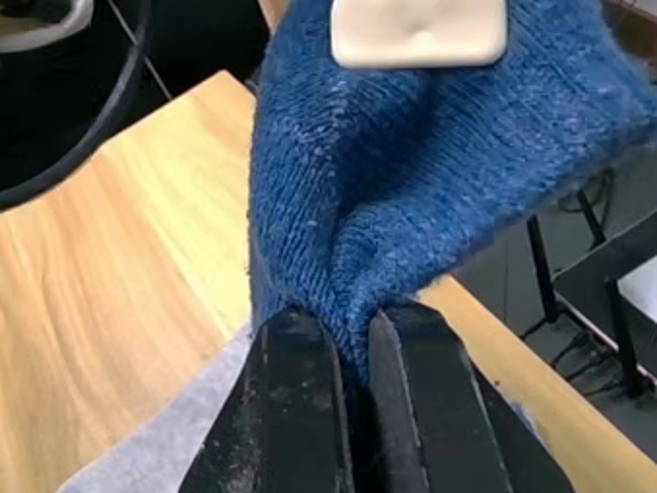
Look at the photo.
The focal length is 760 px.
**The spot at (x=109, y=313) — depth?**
16.1 inches

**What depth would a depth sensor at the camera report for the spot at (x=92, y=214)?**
18.7 inches

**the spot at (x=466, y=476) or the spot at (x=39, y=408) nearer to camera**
the spot at (x=466, y=476)

